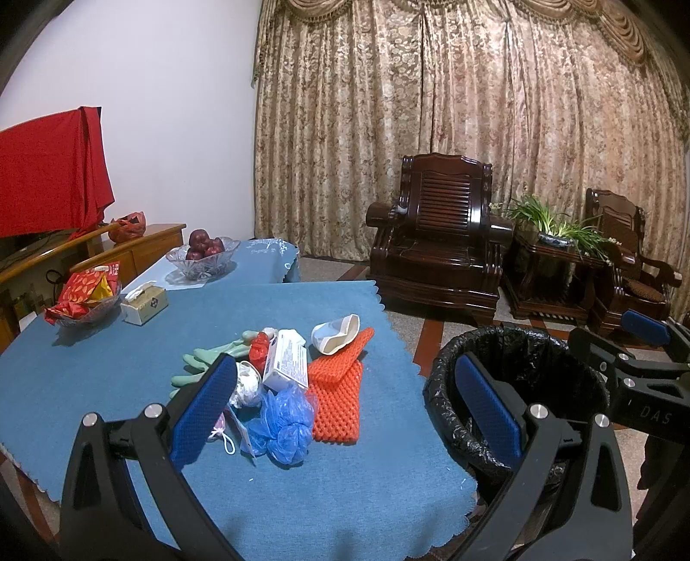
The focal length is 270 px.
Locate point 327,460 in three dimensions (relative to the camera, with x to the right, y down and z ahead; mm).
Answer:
(-23, 210, 263)

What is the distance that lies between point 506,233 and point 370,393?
1.214 metres

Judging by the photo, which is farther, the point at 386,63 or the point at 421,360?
the point at 386,63

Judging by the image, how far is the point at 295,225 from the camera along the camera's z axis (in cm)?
256.2

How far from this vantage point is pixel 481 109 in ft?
5.215

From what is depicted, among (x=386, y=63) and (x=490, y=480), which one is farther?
(x=386, y=63)

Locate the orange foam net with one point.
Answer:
(339, 397)

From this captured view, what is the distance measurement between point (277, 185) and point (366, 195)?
93.2cm

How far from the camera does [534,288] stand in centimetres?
158.0

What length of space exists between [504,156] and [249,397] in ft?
7.359

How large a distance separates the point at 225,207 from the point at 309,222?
2.738 feet

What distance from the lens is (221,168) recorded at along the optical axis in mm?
2085

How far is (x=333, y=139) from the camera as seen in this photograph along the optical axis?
2166 mm

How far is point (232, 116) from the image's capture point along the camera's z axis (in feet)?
6.640

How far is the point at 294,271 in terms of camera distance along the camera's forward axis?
1280 mm

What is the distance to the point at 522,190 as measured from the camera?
5.322 ft

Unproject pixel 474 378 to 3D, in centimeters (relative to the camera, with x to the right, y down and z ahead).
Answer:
(5.0, 3.8, 9.1)

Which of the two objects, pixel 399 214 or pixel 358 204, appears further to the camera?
pixel 358 204
